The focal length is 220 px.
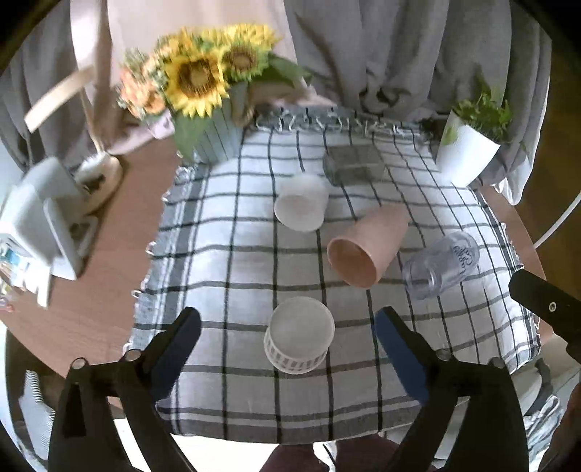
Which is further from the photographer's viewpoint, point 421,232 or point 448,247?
point 421,232

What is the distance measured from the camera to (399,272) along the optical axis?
0.955 feet

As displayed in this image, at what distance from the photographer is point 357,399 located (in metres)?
0.203

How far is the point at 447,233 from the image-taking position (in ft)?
1.095

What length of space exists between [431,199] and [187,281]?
1.507ft

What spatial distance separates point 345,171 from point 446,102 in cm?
44.8

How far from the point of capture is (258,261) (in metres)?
0.297

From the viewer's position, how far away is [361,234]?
0.240m

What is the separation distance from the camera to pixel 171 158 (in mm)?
435

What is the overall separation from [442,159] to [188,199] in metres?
0.564

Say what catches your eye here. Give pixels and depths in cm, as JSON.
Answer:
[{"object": "white cup", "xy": [302, 206], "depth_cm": 28.7}, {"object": "round wooden table", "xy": [109, 255], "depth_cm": 29.9}, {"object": "blue vase", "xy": [214, 134], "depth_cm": 34.5}, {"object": "checked cloth", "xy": [224, 231], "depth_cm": 32.1}, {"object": "patterned cup", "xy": [298, 336], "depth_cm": 16.2}]

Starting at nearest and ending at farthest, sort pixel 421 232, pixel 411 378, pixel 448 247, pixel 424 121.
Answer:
1. pixel 411 378
2. pixel 448 247
3. pixel 421 232
4. pixel 424 121

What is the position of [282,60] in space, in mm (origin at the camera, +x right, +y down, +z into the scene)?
(-11, -361, 322)

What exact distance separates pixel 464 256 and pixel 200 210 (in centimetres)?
40.1

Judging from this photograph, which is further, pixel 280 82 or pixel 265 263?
pixel 280 82

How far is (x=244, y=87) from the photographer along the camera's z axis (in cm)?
30.1

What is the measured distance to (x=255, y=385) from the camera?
0.213 metres

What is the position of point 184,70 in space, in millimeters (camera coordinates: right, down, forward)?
(-133, -225, 195)
